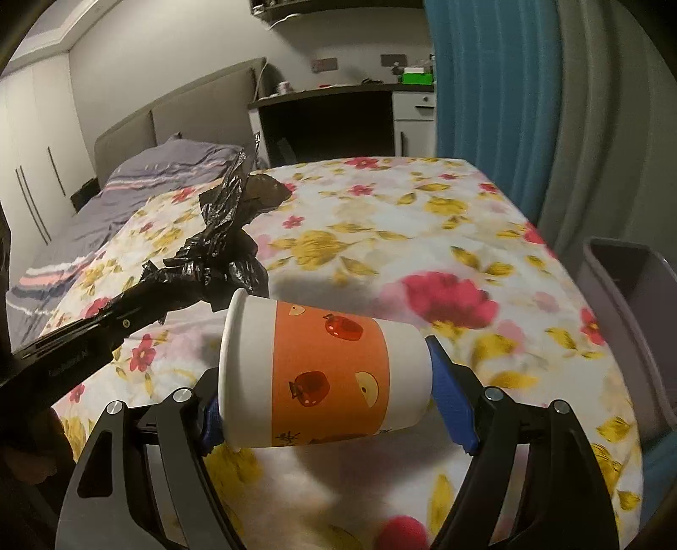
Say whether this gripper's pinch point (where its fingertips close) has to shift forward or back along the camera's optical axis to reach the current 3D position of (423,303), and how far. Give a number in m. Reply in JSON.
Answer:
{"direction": "forward", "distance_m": 0.082}

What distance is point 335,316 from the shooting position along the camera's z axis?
4.05 inches

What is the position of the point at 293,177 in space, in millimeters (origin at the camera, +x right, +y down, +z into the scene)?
(-83, -193, 476)

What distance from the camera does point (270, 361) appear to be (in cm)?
7.9

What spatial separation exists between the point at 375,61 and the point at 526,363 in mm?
1871

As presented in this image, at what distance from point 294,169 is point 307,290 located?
0.372 meters

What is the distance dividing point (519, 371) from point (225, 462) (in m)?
0.214

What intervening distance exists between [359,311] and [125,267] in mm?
386

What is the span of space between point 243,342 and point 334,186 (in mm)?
375

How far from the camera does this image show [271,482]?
4.64 inches

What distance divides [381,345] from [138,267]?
393mm

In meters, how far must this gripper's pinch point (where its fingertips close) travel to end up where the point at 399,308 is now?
0.097

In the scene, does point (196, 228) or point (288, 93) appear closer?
point (196, 228)

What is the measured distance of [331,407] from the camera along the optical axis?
8.1 centimetres

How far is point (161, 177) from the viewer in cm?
121.0

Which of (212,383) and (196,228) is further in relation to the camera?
(196,228)

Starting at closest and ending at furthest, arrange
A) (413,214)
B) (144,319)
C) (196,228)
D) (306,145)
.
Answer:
(144,319) < (413,214) < (196,228) < (306,145)

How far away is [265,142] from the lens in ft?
4.002

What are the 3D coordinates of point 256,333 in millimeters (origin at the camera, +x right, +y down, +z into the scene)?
(-27, 19, 83)

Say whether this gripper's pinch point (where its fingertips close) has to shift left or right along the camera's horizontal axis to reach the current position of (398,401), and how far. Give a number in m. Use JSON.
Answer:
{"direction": "right", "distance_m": 0.022}

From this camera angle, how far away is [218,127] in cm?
134.0

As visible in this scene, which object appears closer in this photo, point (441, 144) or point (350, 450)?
point (350, 450)

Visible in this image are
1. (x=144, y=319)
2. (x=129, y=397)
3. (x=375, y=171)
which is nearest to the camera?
(x=144, y=319)

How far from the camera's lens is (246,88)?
123.0 cm

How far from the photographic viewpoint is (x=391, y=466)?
121 millimetres

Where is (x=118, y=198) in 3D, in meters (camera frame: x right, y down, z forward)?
(-1.388, -0.505, 1.176)

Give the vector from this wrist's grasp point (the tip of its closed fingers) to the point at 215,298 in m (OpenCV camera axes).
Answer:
(-0.076, -0.024, 0.019)
